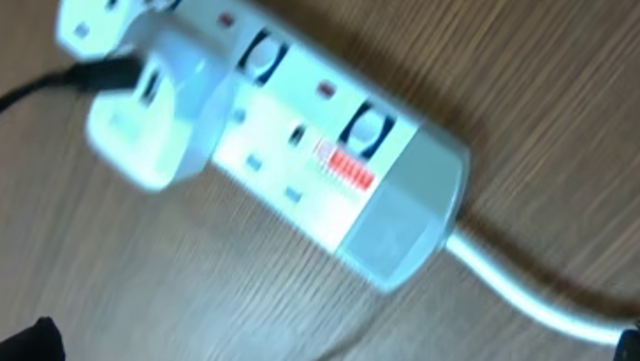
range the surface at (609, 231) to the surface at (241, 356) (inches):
7.7
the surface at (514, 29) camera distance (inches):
8.5
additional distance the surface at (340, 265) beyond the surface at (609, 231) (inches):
2.1
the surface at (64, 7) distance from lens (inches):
10.7
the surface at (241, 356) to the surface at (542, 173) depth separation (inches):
3.5
